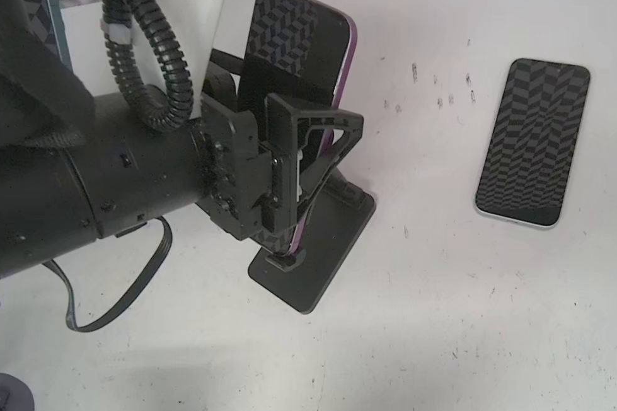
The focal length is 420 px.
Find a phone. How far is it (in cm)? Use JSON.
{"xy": [530, 150], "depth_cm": 37.4}
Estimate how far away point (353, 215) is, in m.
0.38
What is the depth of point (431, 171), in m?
0.39
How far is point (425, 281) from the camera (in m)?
0.36
